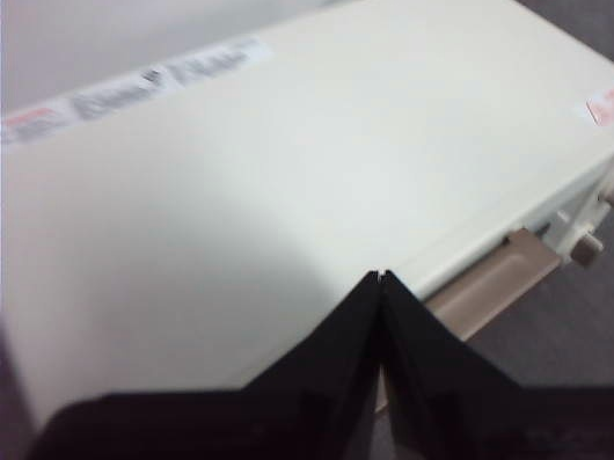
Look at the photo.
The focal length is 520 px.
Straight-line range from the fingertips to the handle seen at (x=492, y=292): 5.3 in.
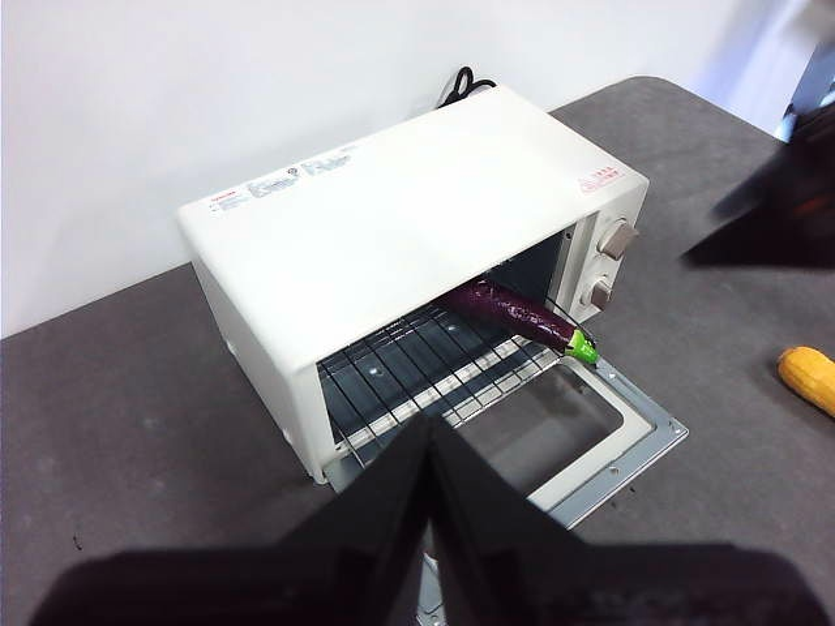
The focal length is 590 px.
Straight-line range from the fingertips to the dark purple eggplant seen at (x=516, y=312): 17.1 in.
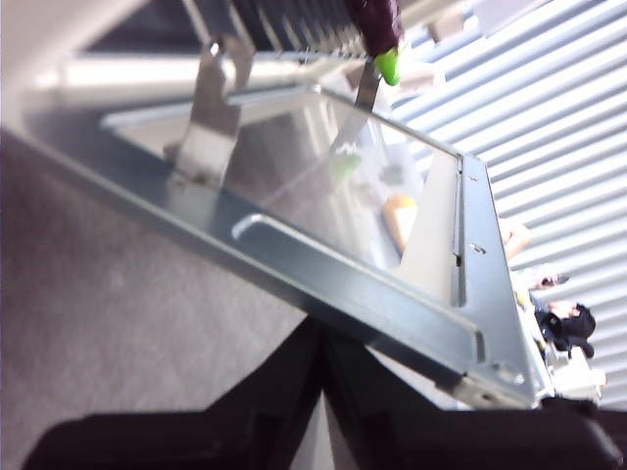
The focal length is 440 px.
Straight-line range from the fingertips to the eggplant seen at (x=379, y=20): 9.5 in.
